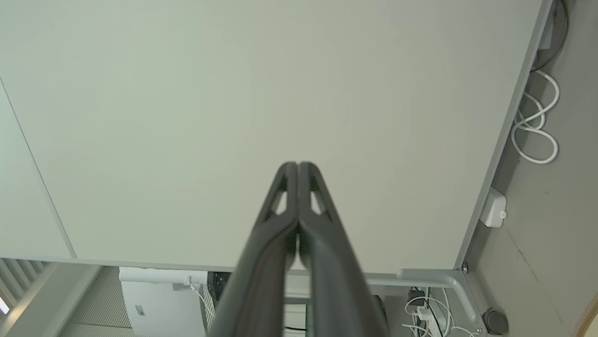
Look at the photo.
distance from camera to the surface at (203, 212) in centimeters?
90.6cm from the camera.
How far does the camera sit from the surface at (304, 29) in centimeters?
Looks like 64.0cm.
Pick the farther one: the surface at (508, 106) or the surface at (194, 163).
The farther one is the surface at (194, 163).
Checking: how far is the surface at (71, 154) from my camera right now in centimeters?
Maybe 81.3cm.
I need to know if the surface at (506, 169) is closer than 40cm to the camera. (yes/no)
No
